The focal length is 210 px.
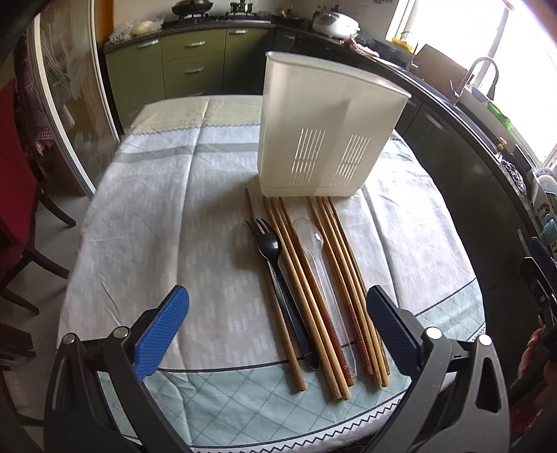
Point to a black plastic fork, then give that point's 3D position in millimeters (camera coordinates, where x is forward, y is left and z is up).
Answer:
(275, 265), at (211, 1, -37)

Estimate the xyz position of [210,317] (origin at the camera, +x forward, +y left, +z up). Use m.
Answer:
(0.180, 0.062, -0.082)

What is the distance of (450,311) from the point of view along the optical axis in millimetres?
214

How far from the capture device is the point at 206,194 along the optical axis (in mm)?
249

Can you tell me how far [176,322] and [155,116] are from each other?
15.73 inches

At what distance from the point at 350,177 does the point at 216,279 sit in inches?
7.53

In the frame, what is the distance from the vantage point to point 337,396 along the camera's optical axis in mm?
149

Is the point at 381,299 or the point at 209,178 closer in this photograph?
the point at 381,299

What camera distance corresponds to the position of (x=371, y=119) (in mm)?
174

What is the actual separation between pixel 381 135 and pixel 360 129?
28mm

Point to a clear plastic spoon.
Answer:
(320, 265)

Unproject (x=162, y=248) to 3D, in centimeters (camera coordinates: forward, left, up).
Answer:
(20.5, 12.2, -2.2)

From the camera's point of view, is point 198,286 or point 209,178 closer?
point 198,286

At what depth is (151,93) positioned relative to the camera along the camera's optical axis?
1.155 metres

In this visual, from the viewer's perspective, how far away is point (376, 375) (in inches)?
6.40

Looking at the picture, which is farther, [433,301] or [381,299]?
[433,301]

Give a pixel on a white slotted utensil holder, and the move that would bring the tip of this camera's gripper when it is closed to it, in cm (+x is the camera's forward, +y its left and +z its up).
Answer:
[324, 129], offset (5.2, -4.5, 12.7)

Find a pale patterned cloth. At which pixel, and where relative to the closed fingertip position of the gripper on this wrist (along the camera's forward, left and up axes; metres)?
(174,223), offset (0.092, 0.115, 0.040)

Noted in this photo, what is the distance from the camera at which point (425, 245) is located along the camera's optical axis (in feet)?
0.869

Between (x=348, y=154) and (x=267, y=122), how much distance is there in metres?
0.094

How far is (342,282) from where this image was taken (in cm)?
21.4
